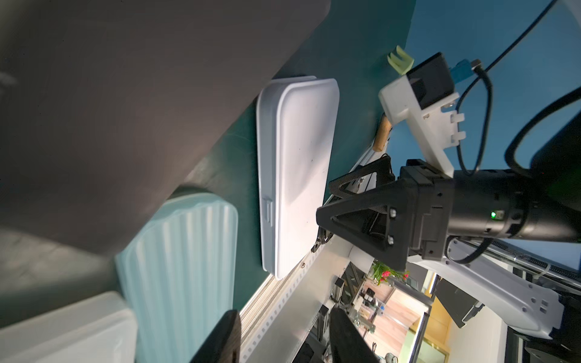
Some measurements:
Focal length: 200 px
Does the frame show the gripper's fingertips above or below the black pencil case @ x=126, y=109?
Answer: Below
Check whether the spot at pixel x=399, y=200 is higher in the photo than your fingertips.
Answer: Yes
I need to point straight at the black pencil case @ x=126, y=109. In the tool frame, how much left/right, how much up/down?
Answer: Left by 60 millimetres, up by 78 millimetres
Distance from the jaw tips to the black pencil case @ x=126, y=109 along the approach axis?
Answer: 17 millimetres
